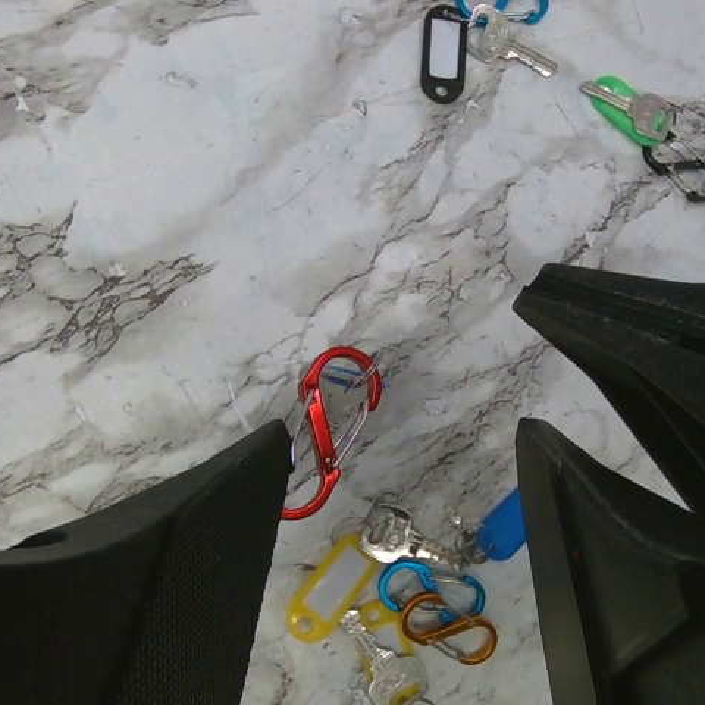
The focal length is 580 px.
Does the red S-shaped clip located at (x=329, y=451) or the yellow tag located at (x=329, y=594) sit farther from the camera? The yellow tag.
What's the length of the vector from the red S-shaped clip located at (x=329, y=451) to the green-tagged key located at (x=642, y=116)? 0.263 m.
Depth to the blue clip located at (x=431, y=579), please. 0.256 m.
